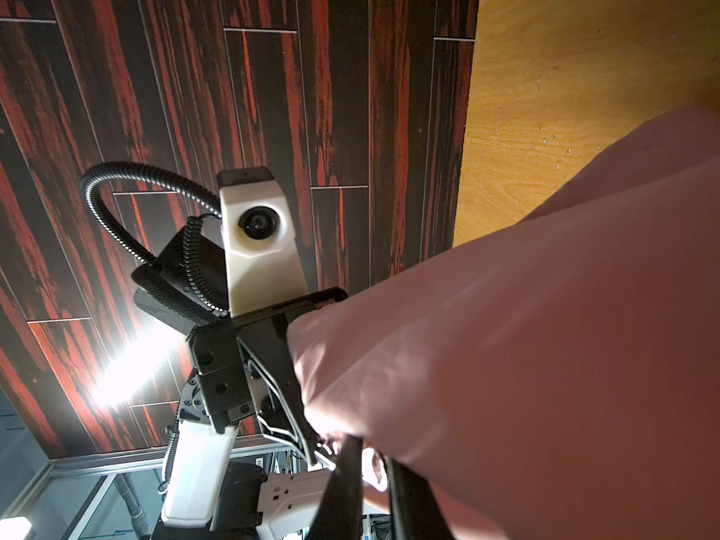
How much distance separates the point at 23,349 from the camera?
0.638 m

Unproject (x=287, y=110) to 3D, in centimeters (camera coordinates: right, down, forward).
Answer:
(-12.3, -25.6, 52.1)

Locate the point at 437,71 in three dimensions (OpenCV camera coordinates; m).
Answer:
(0.138, -0.327, 0.523)

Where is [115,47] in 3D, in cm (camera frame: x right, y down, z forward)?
(-36.5, -31.1, 46.3)

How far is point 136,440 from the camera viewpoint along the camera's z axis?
2.513 ft

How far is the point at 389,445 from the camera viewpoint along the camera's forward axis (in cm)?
8.4

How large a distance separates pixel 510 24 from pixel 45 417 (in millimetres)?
1123

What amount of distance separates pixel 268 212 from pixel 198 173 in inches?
18.50

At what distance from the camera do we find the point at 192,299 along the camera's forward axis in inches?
8.97

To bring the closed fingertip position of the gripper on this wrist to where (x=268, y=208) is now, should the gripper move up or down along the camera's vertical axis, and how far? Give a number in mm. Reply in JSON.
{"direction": "up", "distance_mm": 79}

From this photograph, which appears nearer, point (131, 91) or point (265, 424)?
point (265, 424)

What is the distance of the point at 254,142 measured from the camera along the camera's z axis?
0.534 metres

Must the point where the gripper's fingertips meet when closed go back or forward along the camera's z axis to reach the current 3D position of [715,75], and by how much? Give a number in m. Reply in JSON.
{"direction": "forward", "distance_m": 0.073}

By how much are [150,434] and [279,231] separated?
2.812ft

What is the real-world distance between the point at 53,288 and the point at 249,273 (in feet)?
2.158

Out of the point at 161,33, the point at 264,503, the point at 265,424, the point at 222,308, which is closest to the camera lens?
the point at 265,424

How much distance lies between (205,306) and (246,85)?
0.418 m

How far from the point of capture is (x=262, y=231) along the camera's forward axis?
6.46 inches

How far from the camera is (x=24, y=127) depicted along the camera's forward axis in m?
0.491

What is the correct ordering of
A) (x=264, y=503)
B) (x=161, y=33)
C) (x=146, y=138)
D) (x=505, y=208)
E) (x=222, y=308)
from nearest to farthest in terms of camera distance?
(x=222, y=308), (x=505, y=208), (x=264, y=503), (x=161, y=33), (x=146, y=138)

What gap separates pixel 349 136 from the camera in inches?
21.59

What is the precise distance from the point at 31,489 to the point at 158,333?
1.506ft

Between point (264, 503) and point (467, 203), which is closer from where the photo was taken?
point (264, 503)

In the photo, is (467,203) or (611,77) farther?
(467,203)

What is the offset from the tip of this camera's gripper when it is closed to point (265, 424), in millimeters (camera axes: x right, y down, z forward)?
(-55, 32, 78)

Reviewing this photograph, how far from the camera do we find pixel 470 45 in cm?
51.2

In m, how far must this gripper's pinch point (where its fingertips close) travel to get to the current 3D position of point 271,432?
0.102
